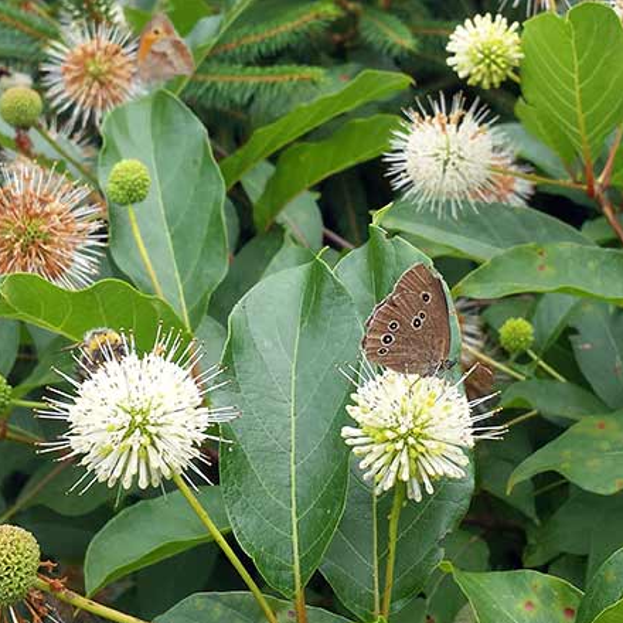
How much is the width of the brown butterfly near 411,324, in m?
My estimate is 0.021m.

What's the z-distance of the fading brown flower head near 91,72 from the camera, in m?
0.420m, roughly.

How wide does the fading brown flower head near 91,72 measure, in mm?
Just about 29mm.

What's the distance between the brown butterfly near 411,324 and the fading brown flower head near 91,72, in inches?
I get 7.5in.

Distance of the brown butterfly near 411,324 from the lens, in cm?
Maybe 26.4cm.

